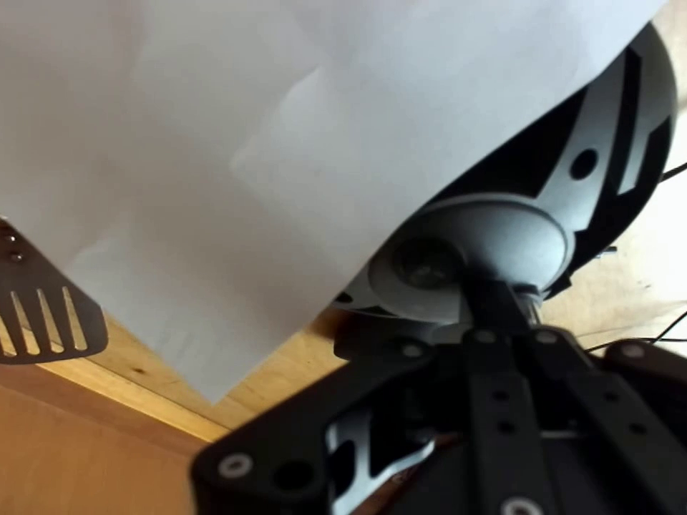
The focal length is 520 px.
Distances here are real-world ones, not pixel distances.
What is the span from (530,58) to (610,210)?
6.2 cm

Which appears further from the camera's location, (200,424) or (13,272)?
(200,424)

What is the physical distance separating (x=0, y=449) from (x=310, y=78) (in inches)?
13.53

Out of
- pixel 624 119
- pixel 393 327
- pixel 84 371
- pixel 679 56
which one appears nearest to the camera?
pixel 624 119

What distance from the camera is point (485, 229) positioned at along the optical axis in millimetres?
148

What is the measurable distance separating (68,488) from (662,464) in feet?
1.33

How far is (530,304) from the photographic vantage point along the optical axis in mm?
158

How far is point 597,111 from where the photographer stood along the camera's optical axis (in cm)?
13.7

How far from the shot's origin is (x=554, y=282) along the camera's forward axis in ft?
0.60

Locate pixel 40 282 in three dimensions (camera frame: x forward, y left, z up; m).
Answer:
(0.279, 0.152, -0.013)

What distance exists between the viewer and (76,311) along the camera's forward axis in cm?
29.0

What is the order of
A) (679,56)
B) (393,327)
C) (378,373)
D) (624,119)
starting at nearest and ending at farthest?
1. (378,373)
2. (624,119)
3. (679,56)
4. (393,327)

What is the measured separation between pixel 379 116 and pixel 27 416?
35.2cm

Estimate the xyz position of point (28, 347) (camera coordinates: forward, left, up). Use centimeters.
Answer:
(30.4, 17.2, -5.0)

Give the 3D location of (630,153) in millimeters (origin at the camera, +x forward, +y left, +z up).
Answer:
(148, -84, 31)

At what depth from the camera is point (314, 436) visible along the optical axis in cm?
9.3

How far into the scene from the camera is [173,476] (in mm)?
468

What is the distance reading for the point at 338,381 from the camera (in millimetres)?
109

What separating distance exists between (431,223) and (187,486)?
0.307 feet

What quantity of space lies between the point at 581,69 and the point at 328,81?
0.07 m

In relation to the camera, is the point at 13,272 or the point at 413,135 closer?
the point at 413,135

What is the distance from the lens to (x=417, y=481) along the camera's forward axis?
84 mm

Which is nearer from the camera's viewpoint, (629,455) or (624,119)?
(629,455)
